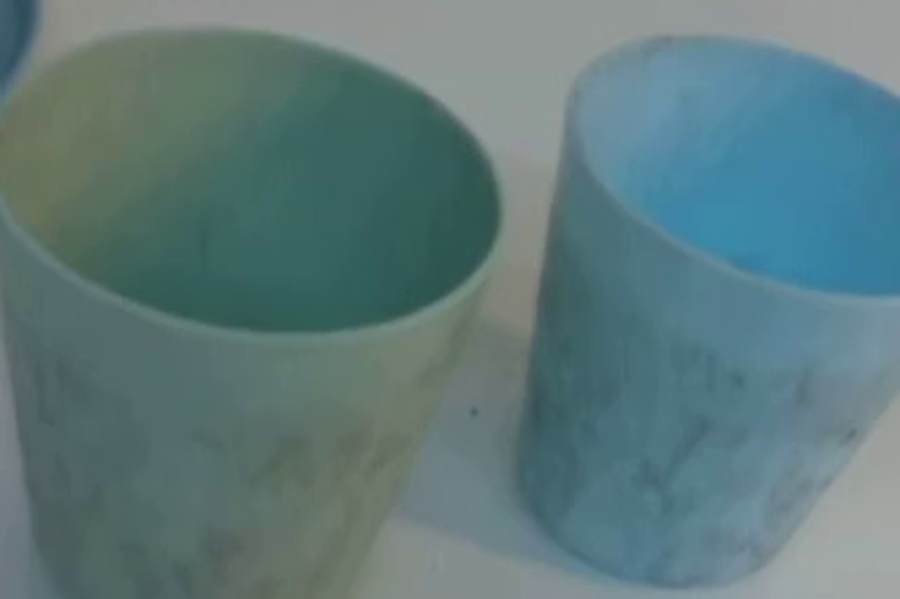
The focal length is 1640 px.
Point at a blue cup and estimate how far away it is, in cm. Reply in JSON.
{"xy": [763, 342], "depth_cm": 26.6}
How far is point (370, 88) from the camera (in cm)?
27.3
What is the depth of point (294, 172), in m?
0.286
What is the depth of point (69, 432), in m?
0.244
